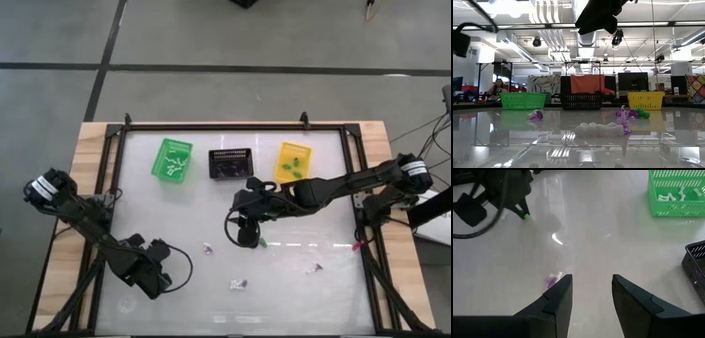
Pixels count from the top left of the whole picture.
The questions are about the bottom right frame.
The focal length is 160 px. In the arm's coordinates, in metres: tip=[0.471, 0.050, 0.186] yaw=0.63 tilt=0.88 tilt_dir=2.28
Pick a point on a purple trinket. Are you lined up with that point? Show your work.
Purple trinket: at (552, 279)
Spot straight below the gripper: (598, 319)
Error right in the image ≈ -0.085 m
Error up in the image ≈ 0.072 m
Image right, in the arm's axes = (cos(yaw), sin(yaw)) = (cos(0.63), sin(0.63)) = (0.808, 0.589)
Image up, in the arm's axes = (-sin(yaw), cos(yaw)) = (-0.589, 0.808)
Move = error right · image right + error up · image up = -0.085 · (0.808, 0.589) + 0.072 · (-0.589, 0.808) = (-0.111, 0.008) m
Target = tip + move = (0.471, 0.050) + (-0.111, 0.008) = (0.360, 0.058) m
Distance to move = √((-0.111)² + 0.008²) = 0.111 m
Lined up (within 0.02 m)? 0.111 ≥ 0.02, so no
